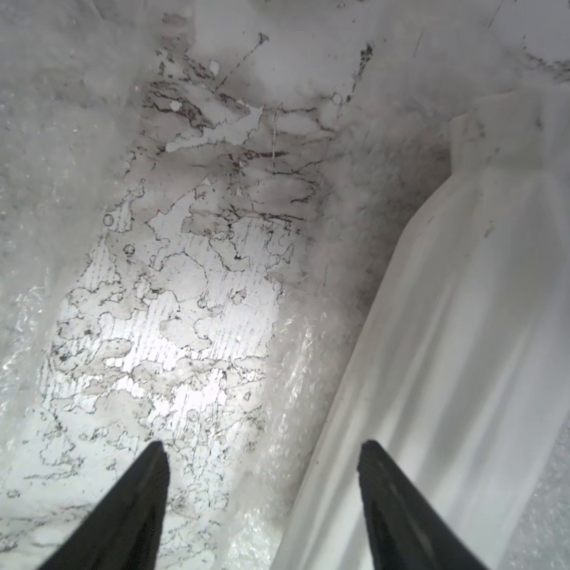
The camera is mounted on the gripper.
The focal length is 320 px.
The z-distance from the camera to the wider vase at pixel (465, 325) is one hundred seventeen millimetres.
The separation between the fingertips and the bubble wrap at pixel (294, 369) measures ninety millimetres.
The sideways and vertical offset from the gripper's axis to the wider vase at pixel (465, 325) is seventy-one millimetres to the right and twenty-two millimetres up.
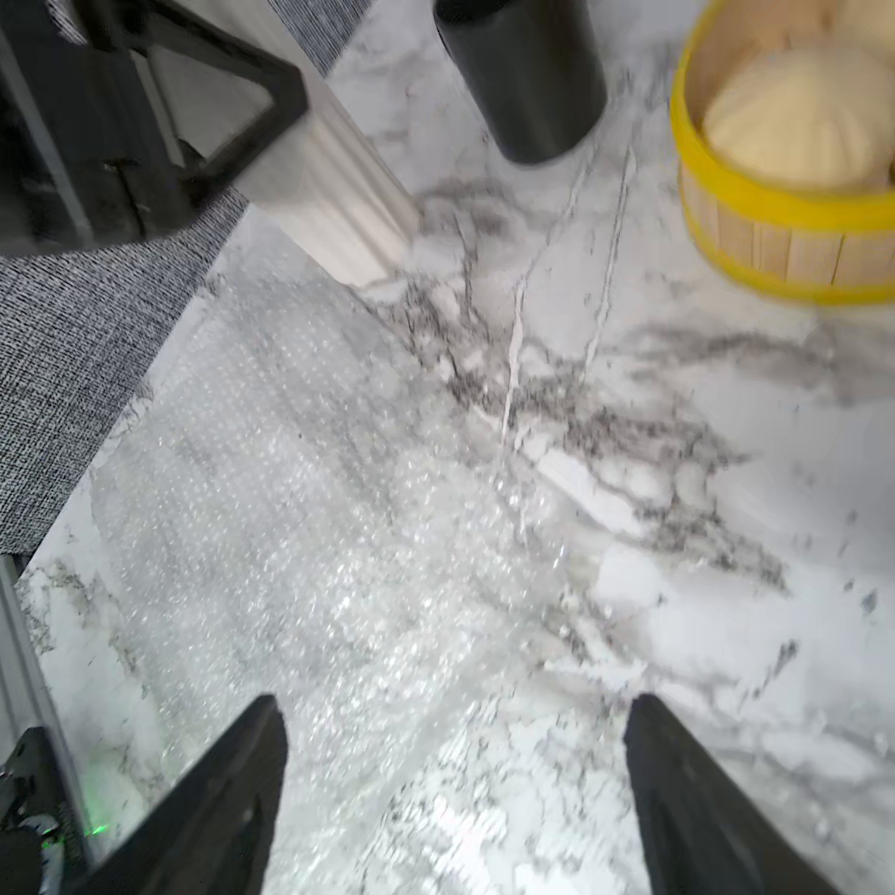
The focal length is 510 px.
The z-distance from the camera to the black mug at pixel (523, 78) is three hundred four millimetres.
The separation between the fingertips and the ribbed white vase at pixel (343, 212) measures two hundred six millimetres.
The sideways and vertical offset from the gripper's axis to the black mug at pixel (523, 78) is thirty-seven millimetres to the right and one hundred thirty-four millimetres up.
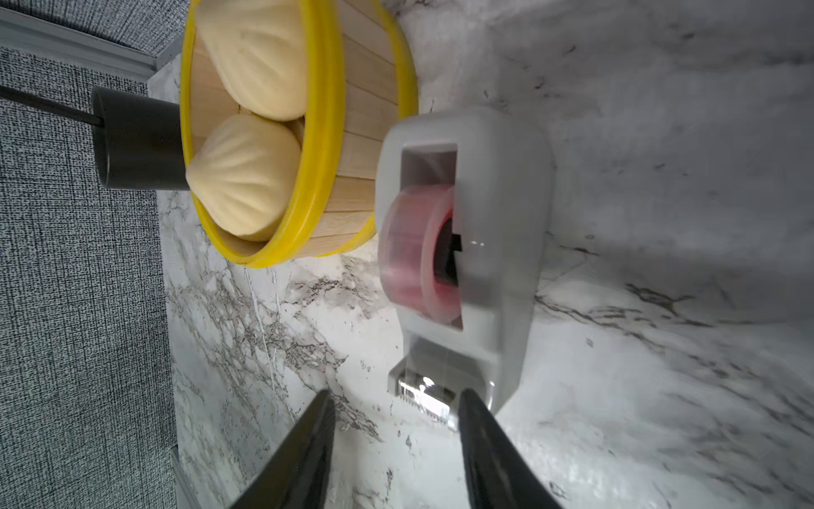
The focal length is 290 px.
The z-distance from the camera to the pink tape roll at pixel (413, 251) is ninety-one millimetres.
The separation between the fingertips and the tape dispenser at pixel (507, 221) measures sixty-eight millimetres.
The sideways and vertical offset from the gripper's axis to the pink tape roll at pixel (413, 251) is five millimetres to the right and forty-six millimetres up.
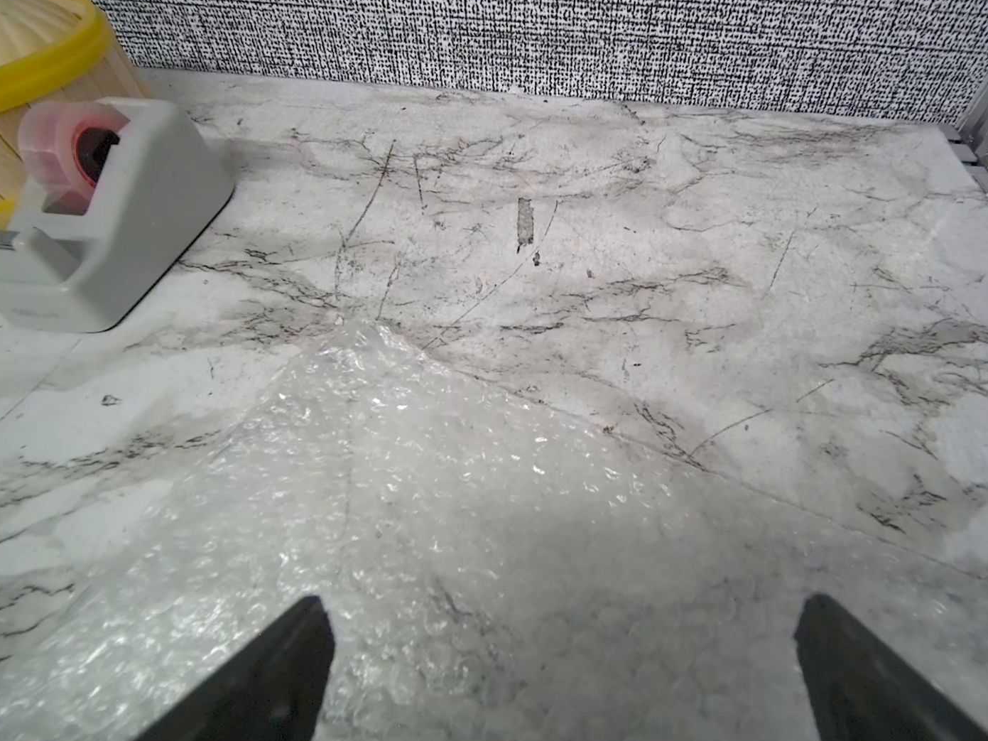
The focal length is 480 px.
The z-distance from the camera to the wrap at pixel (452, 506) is one hundred seventy-seven millimetres.
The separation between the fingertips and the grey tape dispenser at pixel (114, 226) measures two hundred sixty millimetres.
